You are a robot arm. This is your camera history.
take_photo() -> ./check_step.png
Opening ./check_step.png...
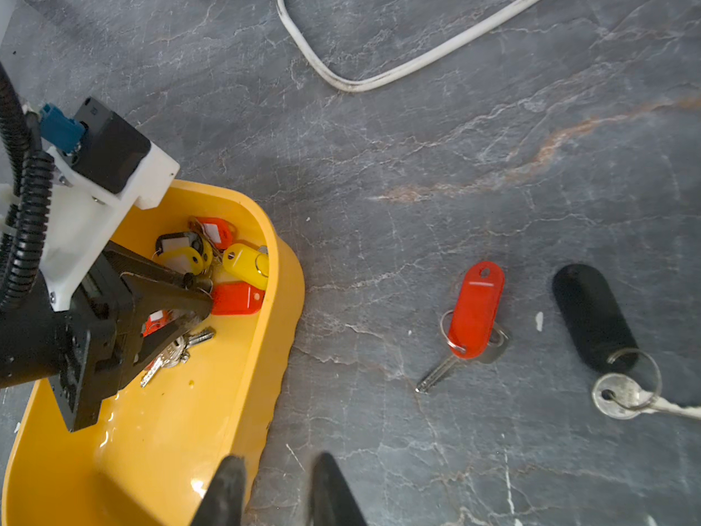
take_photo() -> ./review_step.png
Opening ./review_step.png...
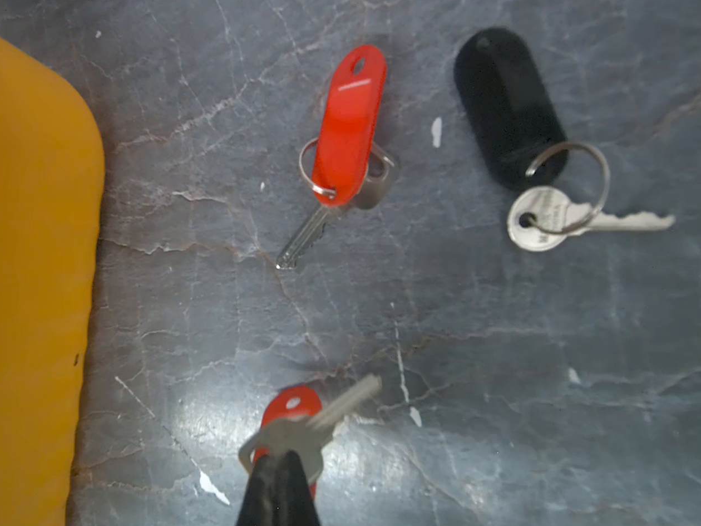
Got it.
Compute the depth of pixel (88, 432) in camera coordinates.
14.8cm

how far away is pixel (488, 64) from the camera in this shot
12.4cm

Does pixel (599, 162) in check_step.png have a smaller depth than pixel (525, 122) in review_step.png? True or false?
false

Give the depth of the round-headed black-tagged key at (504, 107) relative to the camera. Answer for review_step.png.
12.4cm

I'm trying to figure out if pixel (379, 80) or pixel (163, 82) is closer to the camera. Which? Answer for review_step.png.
pixel (379, 80)

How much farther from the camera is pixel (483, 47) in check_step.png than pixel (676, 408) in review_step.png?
12.2cm

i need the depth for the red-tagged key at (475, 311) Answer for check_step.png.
20.8cm

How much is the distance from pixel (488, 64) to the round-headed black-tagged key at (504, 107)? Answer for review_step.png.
1.4cm

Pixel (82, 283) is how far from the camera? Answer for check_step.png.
16.3cm

